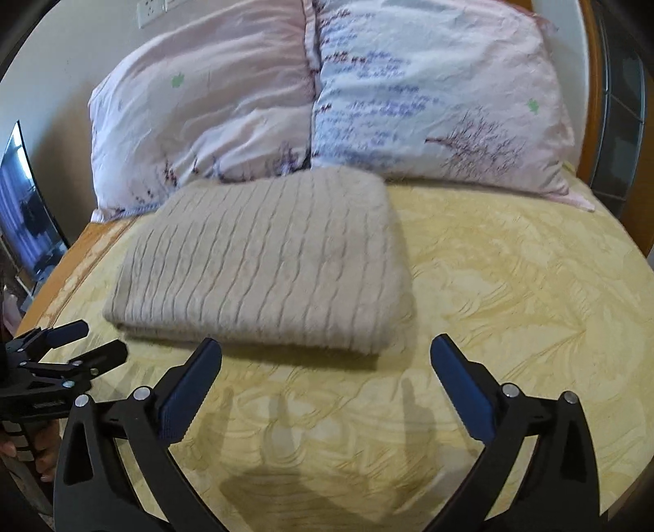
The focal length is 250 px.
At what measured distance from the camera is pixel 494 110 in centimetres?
21.2

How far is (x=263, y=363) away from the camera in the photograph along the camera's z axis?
15.1 centimetres

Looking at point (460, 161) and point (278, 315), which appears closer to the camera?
point (278, 315)

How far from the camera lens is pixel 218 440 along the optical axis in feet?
0.362

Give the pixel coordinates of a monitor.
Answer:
(25, 213)

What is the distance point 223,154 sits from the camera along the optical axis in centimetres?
31.7

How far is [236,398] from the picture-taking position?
131 millimetres

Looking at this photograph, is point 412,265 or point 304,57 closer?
point 412,265

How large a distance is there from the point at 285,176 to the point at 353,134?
103 millimetres

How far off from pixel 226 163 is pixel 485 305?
355 millimetres

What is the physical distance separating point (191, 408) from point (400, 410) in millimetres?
104

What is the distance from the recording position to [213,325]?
138 mm

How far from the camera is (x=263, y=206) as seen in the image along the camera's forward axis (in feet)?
0.664

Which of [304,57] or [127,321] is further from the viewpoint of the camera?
[304,57]

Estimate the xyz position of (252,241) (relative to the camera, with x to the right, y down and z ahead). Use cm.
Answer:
(-5.4, -1.8, 17.8)

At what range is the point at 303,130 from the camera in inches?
12.59

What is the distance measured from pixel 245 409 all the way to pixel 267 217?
0.458 feet

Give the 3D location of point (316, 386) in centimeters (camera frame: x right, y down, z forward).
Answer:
(-0.6, 7.0, 13.4)
